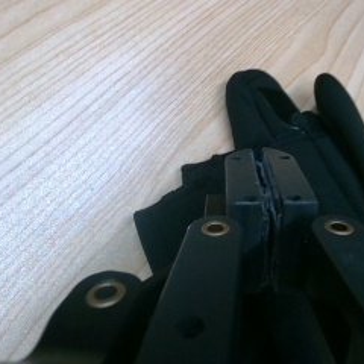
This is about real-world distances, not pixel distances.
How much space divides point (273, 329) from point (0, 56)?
144 millimetres

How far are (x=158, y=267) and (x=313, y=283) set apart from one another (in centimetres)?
5.0

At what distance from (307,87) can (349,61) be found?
0.125 feet

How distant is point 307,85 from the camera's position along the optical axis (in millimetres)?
161

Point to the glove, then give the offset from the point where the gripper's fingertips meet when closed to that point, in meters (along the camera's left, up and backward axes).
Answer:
(358, 143), offset (-0.049, 0.019, -0.024)

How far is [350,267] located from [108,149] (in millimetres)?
101

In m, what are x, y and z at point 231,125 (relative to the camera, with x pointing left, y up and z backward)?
(-0.022, 0.025, -0.142)

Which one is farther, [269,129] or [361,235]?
[269,129]

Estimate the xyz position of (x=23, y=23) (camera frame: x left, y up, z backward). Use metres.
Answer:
(0.066, 0.067, -0.151)

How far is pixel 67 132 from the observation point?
13.5cm

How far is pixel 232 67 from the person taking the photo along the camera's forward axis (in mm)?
158

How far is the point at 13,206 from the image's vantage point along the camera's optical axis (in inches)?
4.79

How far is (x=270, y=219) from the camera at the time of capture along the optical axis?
0.275 feet

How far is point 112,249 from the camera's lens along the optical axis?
0.393 feet

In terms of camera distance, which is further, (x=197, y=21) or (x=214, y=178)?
(x=197, y=21)

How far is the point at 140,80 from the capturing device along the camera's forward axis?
14.8 centimetres

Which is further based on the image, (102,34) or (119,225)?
(102,34)

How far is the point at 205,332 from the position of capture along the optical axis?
4.9 centimetres
